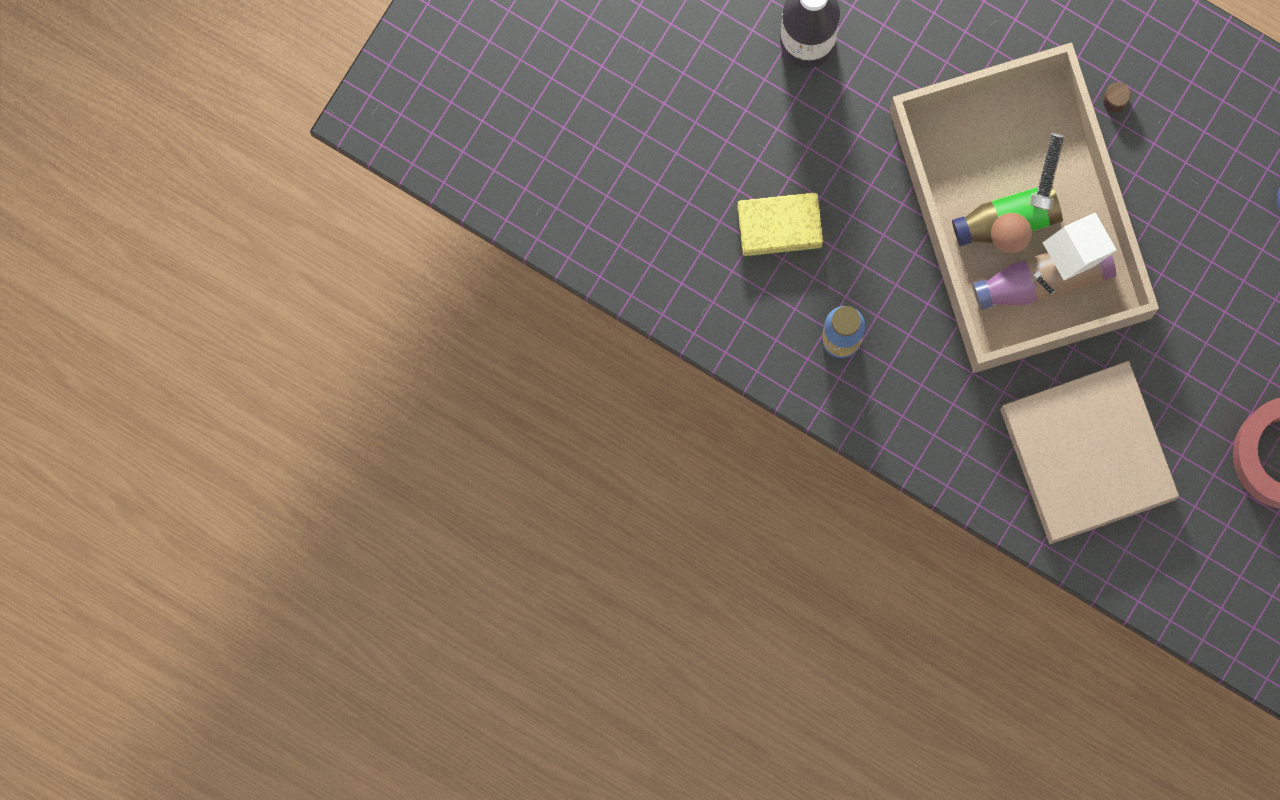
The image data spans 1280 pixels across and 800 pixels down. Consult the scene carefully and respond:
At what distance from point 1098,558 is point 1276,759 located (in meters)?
0.698

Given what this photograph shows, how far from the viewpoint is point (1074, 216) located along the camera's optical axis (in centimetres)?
454.6

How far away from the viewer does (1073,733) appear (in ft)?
16.706

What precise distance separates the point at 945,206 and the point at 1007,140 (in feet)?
0.324

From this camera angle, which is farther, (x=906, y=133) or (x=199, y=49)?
(x=199, y=49)

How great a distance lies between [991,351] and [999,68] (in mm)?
303

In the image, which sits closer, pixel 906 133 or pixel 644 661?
pixel 906 133

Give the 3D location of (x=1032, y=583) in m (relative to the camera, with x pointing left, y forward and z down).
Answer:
(-0.476, 5.116, 0.222)

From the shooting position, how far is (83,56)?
5.212m

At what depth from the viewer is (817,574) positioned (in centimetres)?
512.0

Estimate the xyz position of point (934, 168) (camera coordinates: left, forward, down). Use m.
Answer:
(-0.318, 4.555, -0.250)

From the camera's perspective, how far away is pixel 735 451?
5140 millimetres

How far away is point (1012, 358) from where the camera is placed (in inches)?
177.27

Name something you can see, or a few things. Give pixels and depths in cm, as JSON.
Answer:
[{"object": "cube", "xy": [1079, 246], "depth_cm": 443.5}]

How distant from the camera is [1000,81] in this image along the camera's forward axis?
14.930 ft

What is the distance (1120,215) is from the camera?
4474 mm

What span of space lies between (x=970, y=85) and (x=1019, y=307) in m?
0.244
